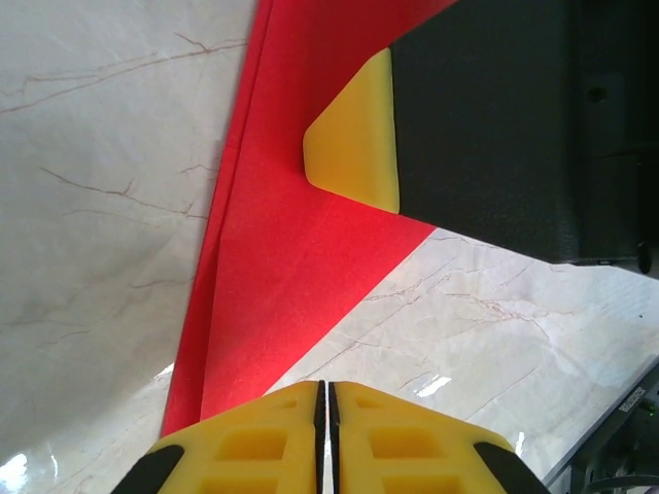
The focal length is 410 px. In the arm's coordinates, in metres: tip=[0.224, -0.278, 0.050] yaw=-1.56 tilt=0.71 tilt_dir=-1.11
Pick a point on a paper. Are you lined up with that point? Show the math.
Paper: at (300, 268)
Going straight down, the gripper lands at: (256, 353)
Offset right in the picture ~ 0.015 m
Offset up in the picture ~ 0.024 m
Picture right, in the arm's axes = (cos(yaw), sin(yaw)) = (cos(-1.56), sin(-1.56)) = (0.011, -1.000)
Picture up, in the arm's axes = (-sin(yaw), cos(yaw)) = (1.000, 0.011)
Move = offset right * picture right + offset up * picture up = 0.015 * (0.011, -1.000) + 0.024 * (1.000, 0.011) = (0.024, -0.015) m
New position = tip + move = (0.224, -0.278) + (0.024, -0.015) = (0.248, -0.293) m
Length of the move = sqrt(0.024**2 + (-0.015)**2) = 0.028 m
Lined up (within 0.02 m)? 0.028 >= 0.02, so no
